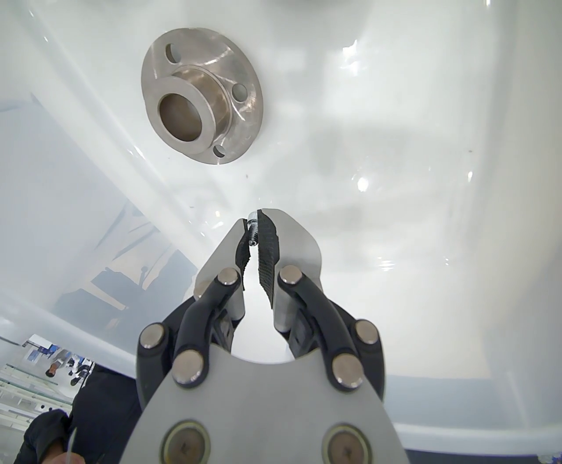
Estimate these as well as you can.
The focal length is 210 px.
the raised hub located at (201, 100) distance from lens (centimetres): 7
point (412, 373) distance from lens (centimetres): 31
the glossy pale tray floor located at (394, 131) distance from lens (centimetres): 9
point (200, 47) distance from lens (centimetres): 8
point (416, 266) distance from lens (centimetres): 15
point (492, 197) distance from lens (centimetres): 10
